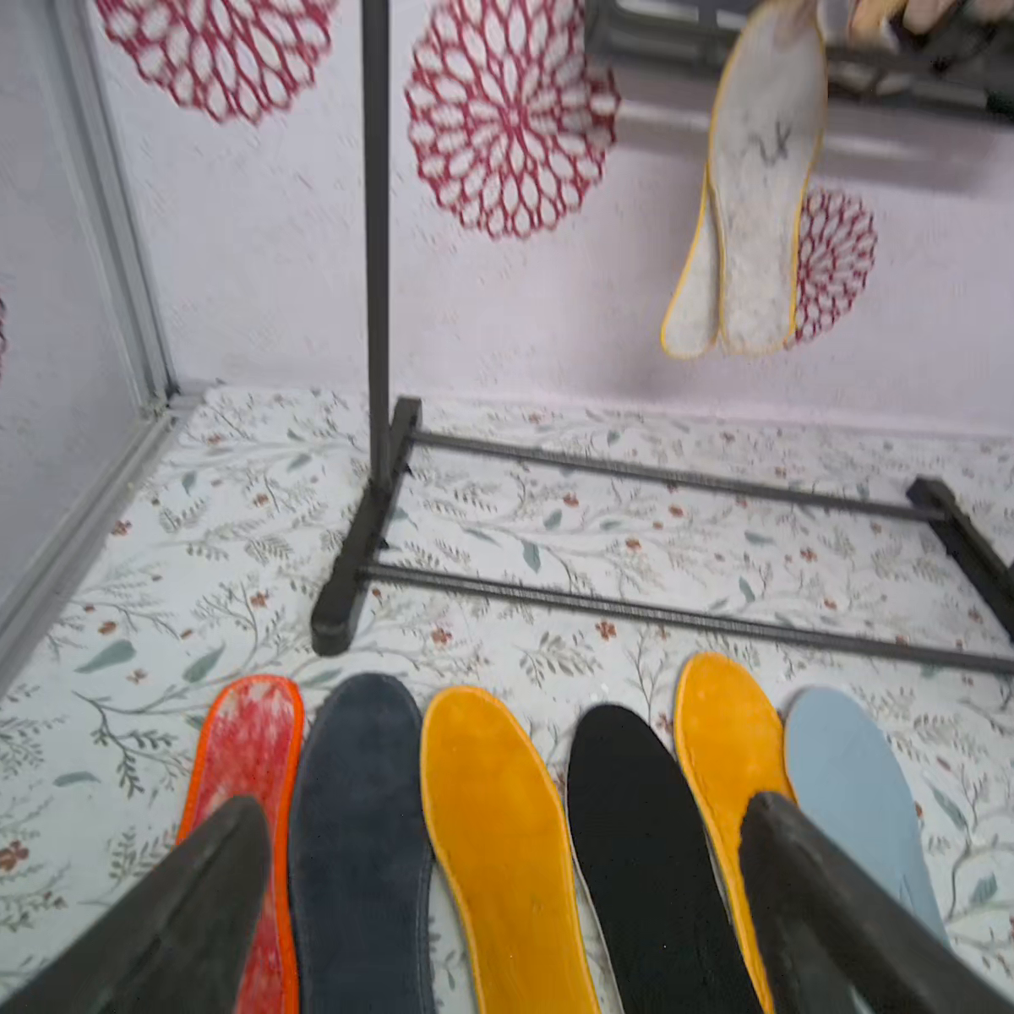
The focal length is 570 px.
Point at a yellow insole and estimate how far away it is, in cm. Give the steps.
Position in the image: (498, 829)
Opposite edges: (442, 868), (569, 839)
Size in pixels = sqrt((569 - 442)**2 + (868 - 839)**2) = 130 px
Real size ~ 6.9 cm
Distance from the camera = focal length * real size / size in pixels = 570 * 6.9 / 130 = 30.3 cm
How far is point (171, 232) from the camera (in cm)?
63.1
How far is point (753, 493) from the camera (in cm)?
57.8
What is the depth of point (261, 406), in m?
0.608
